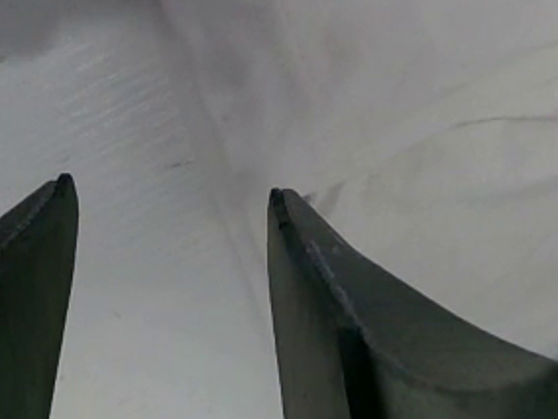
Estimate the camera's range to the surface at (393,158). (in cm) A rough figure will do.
22
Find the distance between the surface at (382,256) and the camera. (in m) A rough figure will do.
0.25
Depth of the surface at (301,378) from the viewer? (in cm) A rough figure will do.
11
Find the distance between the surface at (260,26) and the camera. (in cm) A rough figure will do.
18
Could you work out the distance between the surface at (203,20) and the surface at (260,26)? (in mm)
14
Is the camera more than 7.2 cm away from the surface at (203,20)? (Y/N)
Y
